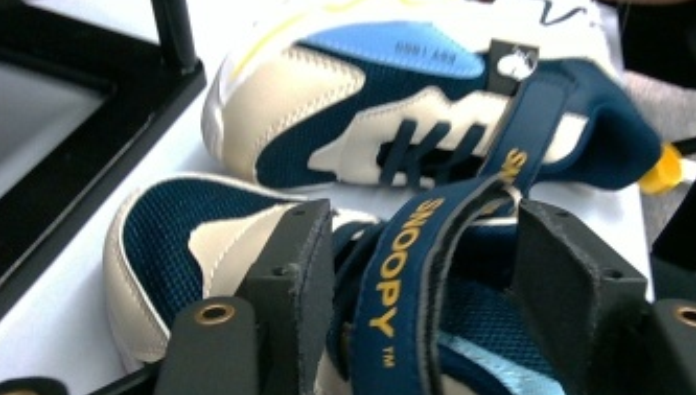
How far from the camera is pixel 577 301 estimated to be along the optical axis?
73 millimetres

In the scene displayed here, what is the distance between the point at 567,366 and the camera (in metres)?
0.076

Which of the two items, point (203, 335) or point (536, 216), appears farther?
point (536, 216)

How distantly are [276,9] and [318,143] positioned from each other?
0.052 metres

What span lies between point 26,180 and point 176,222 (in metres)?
0.094

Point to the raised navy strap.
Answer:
(402, 291)

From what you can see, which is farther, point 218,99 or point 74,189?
point 74,189

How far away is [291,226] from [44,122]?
0.205 m

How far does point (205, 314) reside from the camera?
0.223ft

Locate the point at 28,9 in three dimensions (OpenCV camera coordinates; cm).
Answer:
(-18.4, -10.9, 27.6)

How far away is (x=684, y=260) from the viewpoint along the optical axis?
0.436 m

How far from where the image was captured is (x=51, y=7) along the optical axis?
0.975 feet

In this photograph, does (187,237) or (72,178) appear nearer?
(187,237)

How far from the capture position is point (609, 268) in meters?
0.070

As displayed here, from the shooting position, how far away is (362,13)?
17.1 centimetres

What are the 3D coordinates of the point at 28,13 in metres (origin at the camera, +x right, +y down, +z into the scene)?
(-0.182, -0.105, 0.273)

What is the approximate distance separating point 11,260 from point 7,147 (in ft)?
0.241

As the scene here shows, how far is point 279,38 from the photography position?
16.7cm
